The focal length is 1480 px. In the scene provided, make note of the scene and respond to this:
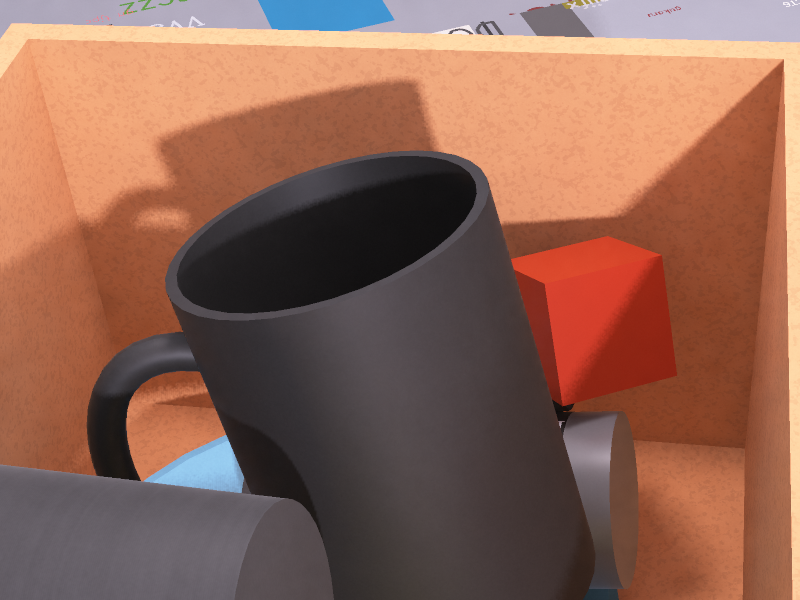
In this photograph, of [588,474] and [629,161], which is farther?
[629,161]

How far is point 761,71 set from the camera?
44.4 centimetres

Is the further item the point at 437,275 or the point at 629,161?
the point at 629,161

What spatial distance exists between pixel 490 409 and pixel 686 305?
0.586ft

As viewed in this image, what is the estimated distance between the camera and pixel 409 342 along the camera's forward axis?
33.2 centimetres

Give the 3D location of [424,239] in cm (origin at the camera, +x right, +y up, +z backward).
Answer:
(0.7, 1.6, -39.9)

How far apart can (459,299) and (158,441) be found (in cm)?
26.8

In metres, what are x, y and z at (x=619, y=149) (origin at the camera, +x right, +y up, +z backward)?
(0.070, 0.048, -0.472)

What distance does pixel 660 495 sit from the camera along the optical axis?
535 millimetres

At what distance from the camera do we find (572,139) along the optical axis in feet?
1.551

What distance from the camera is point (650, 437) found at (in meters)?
0.554

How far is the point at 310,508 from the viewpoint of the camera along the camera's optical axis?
355 millimetres

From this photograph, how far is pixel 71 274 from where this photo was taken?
0.531 meters

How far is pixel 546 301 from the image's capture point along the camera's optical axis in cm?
43.7

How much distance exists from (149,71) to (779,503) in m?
0.252

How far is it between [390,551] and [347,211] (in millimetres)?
96

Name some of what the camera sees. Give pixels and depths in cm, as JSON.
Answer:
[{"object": "block", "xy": [597, 317], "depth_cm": 44.3}]

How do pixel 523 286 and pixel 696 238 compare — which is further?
pixel 696 238
